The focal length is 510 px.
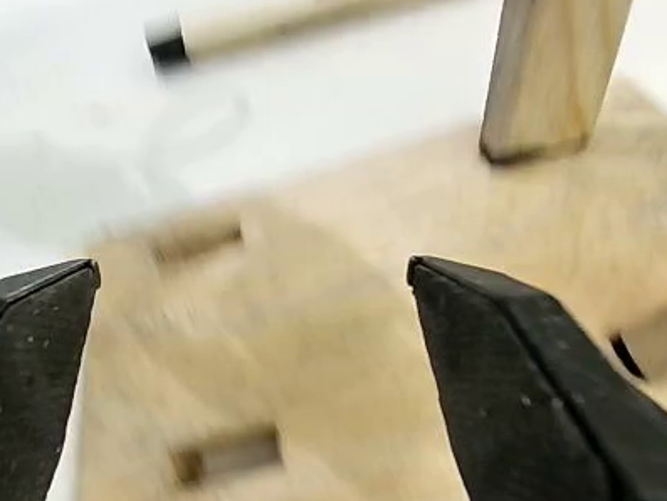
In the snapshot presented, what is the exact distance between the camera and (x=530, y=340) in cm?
6.8

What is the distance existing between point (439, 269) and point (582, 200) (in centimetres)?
12.0

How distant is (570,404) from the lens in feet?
0.20

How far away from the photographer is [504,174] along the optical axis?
0.667 ft

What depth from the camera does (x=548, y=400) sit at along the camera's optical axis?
6.3cm

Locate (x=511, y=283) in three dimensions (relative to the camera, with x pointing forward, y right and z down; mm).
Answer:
(84, 27, 5)

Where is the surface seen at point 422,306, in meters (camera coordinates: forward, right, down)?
(0.102, 0.017, 0.011)

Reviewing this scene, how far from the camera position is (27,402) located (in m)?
0.07

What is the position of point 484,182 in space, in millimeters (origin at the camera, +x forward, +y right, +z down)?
(202, 56, -26)

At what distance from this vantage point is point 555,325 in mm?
71

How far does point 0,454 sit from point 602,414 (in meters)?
0.07

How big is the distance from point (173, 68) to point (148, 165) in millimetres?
87

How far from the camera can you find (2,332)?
6.2 cm

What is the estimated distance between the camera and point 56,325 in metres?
0.08

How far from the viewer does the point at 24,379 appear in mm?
67
